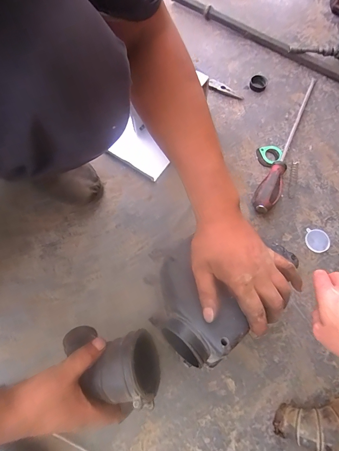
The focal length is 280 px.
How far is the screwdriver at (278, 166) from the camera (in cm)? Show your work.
Edge pixels: (313, 78), (272, 207)
Physical span parallel to the image plane ≈ 28.8 cm
Span in pixels = √((313 − 272)² + (207 − 78)²) = 135 px
Depth = focal length × physical span ÷ span in pixels = 280 × 28.8 ÷ 135 = 59.7 cm
